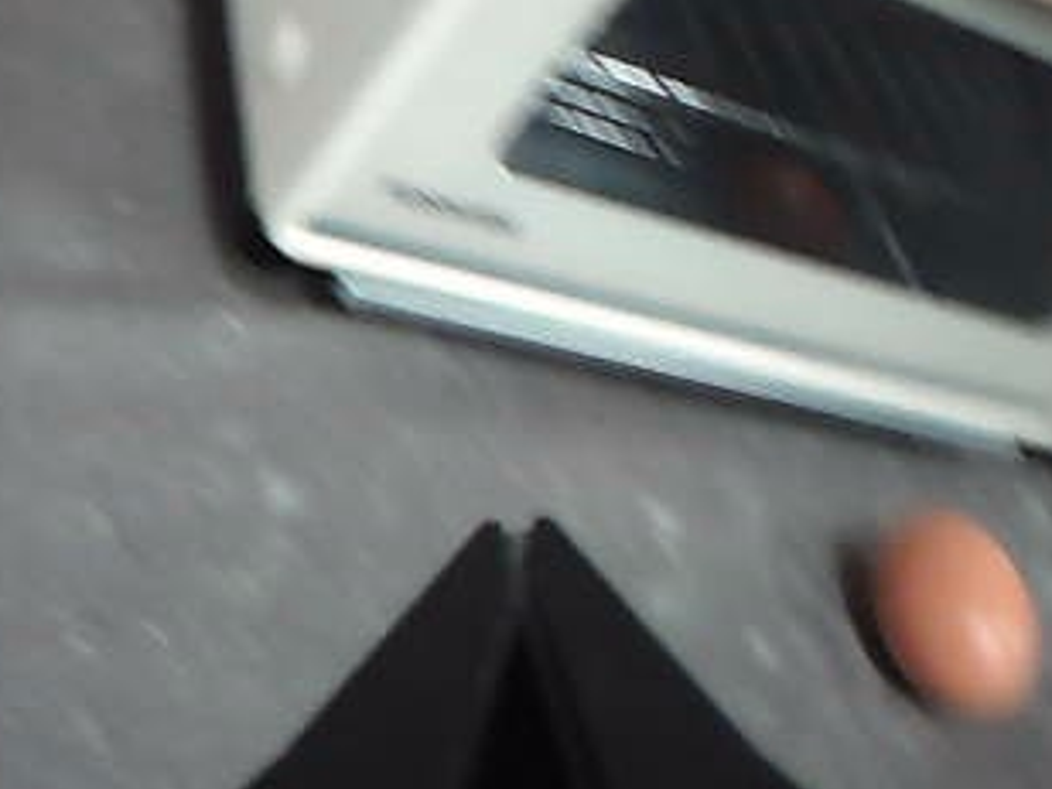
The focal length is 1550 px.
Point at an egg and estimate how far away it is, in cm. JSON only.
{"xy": [958, 609], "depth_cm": 44.1}
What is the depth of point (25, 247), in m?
0.383
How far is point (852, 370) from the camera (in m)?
0.492
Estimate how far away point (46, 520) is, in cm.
33.1
